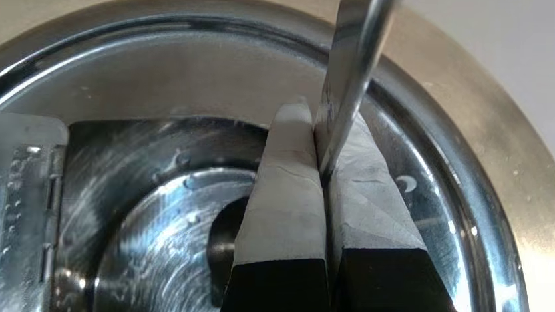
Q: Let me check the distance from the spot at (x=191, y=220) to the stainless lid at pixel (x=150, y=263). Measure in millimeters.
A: approx. 21 millimetres
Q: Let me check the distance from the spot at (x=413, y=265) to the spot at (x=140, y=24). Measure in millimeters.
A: approx. 155 millimetres
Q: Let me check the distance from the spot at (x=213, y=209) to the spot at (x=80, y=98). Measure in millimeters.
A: approx. 72 millimetres
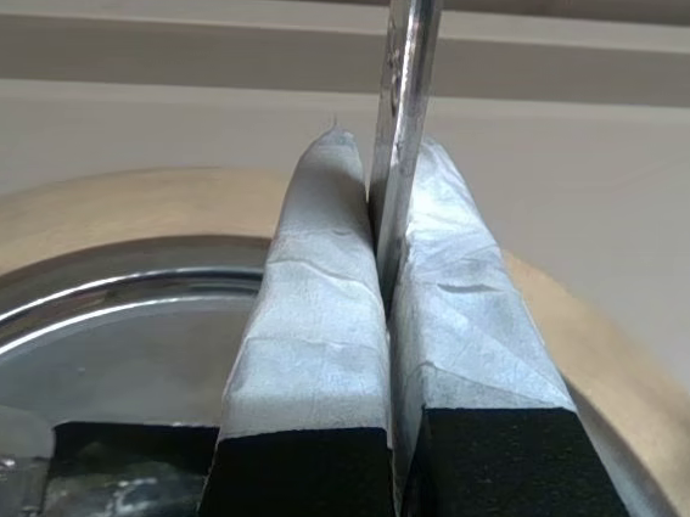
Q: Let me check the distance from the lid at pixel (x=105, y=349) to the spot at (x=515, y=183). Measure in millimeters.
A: approx. 154 millimetres
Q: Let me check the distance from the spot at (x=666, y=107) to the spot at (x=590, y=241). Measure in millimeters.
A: approx. 80 millimetres
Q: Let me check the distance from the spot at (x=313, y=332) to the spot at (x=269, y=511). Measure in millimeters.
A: approx. 23 millimetres
